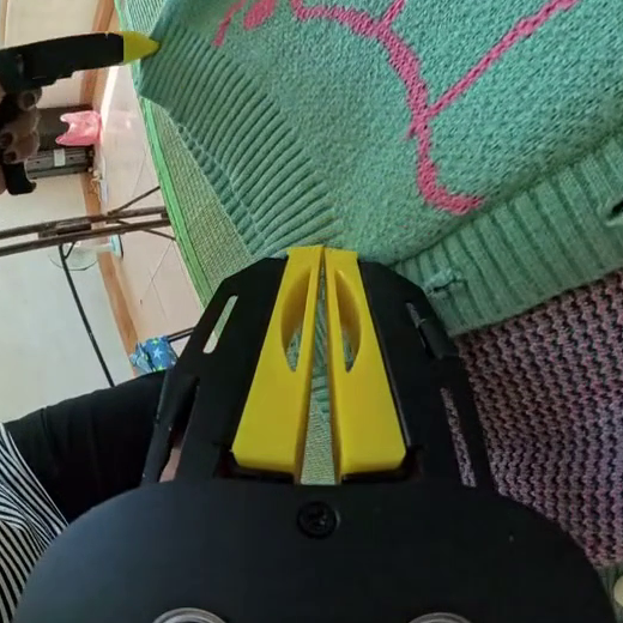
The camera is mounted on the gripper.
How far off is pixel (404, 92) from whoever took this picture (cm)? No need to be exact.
Somewhere near 11 centimeters.
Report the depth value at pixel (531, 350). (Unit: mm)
I'd say 111 millimeters.
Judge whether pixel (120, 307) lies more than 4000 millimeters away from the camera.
No.
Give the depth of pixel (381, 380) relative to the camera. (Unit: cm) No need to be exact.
Approximately 8 centimeters.
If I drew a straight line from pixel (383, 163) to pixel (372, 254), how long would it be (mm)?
approx 40 millimeters
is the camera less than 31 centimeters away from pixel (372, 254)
Yes.
